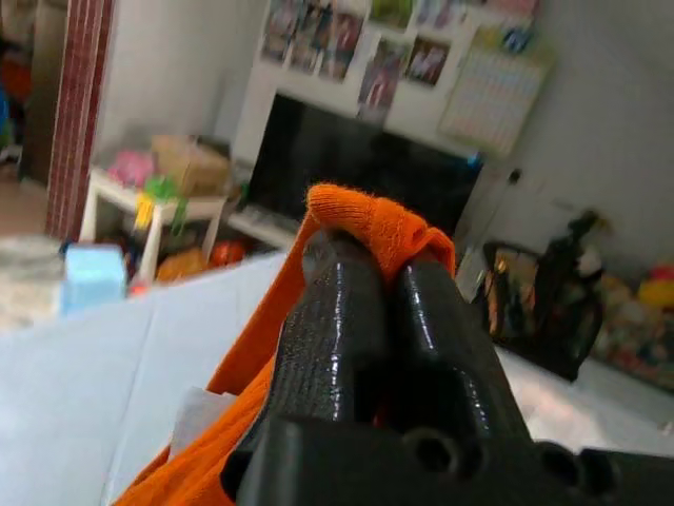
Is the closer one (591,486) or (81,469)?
(591,486)

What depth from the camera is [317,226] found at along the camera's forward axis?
0.089 meters

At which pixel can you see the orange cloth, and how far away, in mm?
(369, 216), 80 mm

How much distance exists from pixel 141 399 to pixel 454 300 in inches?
15.17

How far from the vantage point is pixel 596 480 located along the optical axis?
0.063 meters

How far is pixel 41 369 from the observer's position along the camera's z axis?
14.67 inches

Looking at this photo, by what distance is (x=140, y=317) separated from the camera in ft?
1.617

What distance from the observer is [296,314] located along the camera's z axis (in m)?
0.070

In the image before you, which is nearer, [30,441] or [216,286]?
[30,441]

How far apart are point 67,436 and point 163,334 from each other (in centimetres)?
16.4

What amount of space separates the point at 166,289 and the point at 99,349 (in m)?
0.162

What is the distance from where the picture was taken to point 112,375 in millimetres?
393

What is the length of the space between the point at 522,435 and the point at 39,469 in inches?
13.49

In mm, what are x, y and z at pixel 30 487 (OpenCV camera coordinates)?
(-199, 155, 279)

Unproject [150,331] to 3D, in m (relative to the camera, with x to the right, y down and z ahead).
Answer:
(-0.208, 0.092, 0.476)

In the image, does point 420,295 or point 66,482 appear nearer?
point 420,295

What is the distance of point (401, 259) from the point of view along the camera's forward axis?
7.8 centimetres

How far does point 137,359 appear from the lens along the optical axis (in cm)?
42.5
